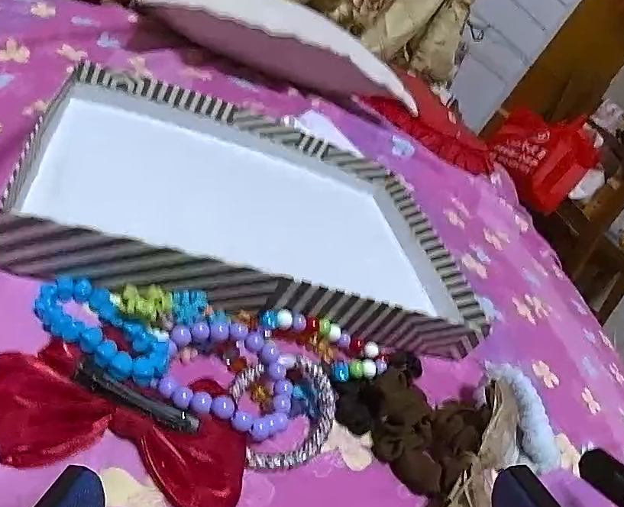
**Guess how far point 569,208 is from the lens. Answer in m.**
Approx. 1.290 meters

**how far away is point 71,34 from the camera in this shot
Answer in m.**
Approx. 0.473 meters

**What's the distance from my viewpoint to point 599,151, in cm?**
Approx. 125.9 centimeters

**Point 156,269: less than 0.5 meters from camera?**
Yep

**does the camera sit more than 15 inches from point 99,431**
Nope

